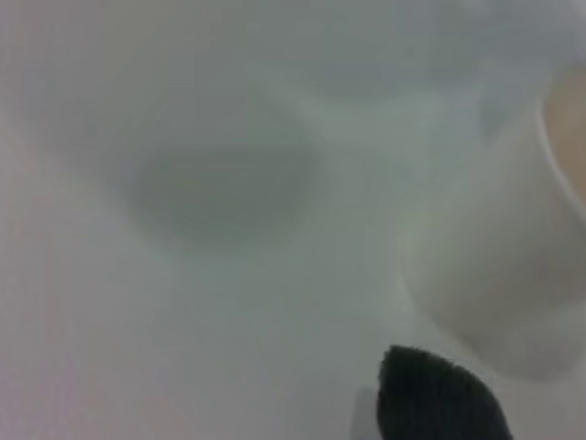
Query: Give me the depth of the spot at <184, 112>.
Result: 0.240 meters
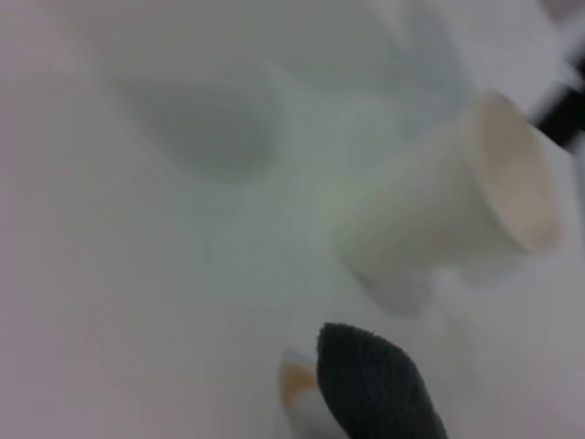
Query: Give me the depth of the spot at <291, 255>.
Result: 0.234 meters
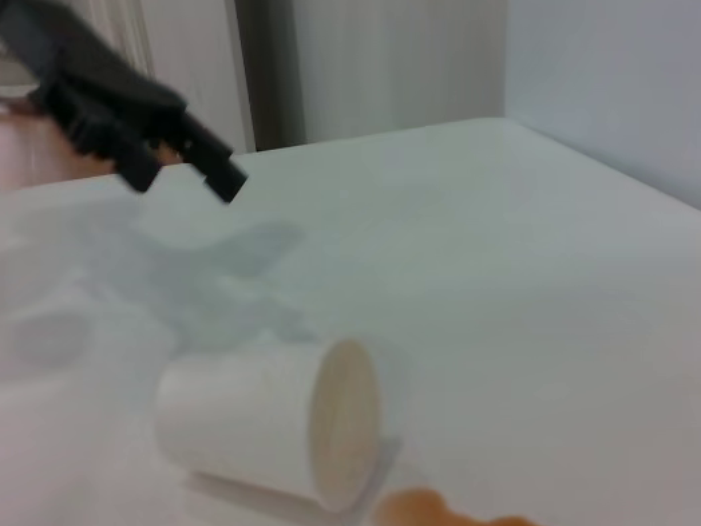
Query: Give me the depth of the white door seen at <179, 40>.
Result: 2.072 meters
